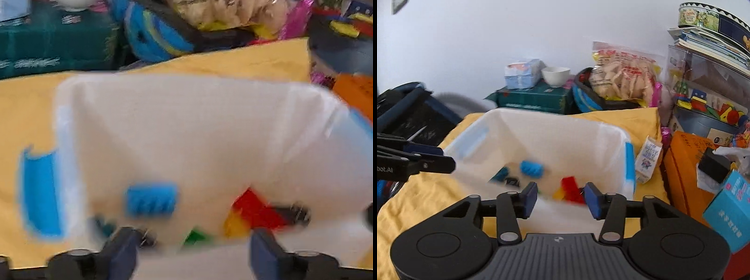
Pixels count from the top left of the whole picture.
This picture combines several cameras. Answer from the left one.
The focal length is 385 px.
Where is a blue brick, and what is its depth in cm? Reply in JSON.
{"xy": [152, 199], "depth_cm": 36.6}
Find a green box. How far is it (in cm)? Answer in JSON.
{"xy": [24, 46], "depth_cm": 48.2}
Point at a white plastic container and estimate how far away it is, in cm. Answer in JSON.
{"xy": [194, 113], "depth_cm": 34.6}
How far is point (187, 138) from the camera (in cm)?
36.1
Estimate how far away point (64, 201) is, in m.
0.195
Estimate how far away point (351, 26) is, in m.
0.577
